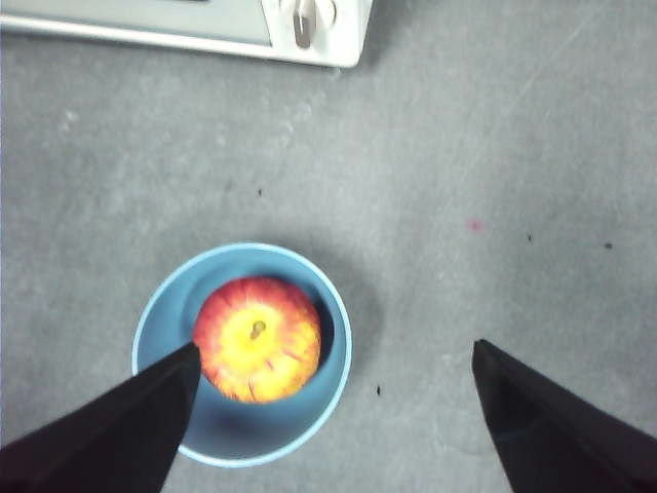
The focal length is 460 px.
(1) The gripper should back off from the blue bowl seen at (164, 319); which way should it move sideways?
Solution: right
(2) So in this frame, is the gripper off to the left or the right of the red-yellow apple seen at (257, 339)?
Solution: right
